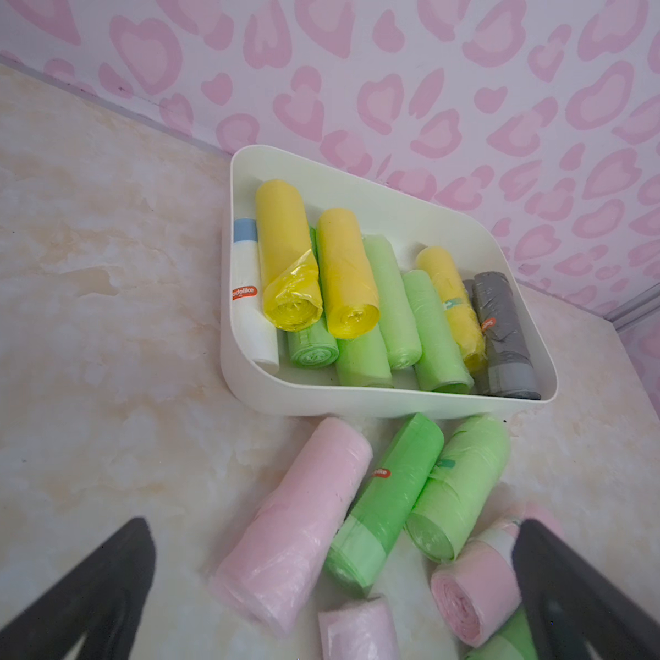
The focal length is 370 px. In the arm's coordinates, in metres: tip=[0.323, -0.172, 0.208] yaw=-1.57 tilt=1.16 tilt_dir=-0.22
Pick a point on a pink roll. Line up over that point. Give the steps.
Pink roll: pixel (296, 526)
Where the gripper would land: (196, 587)
Error right in the image ≈ 0.051 m
Error up in the image ≈ 0.030 m
Image right, in the arm's axes = (cos(yaw), sin(yaw)) = (cos(-1.57), sin(-1.57)) = (0.001, -1.000)
Image up, in the arm's axes = (-sin(yaw), cos(yaw)) = (1.000, 0.001)
Move = error right × image right + error up × image up = 0.051 × (0.001, -1.000) + 0.030 × (1.000, 0.001) = (0.030, -0.051) m
Target = tip + move = (0.323, -0.172) + (0.030, -0.051) = (0.353, -0.223) m
Distance to move = √(0.030² + (-0.051)²) = 0.059 m
Lined up already (within 0.02 m)? 0.059 ≥ 0.02, so no
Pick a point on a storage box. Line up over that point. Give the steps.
Storage box: pixel (329, 407)
Where the gripper would land: (196, 587)
Error right in the image ≈ 0.074 m
Error up in the image ≈ 0.115 m
Image right, in the arm's axes = (cos(yaw), sin(yaw)) = (cos(-1.57), sin(-1.57)) = (0.001, -1.000)
Image up, in the arm's axes = (-sin(yaw), cos(yaw)) = (1.000, 0.001)
Move = error right × image right + error up × image up = 0.074 × (0.001, -1.000) + 0.115 × (1.000, 0.001) = (0.115, -0.074) m
Target = tip + move = (0.323, -0.172) + (0.115, -0.074) = (0.438, -0.246) m
Distance to move = √(0.115² + (-0.074)²) = 0.137 m
Lined up already (within 0.02 m)? 0.137 ≥ 0.02, so no
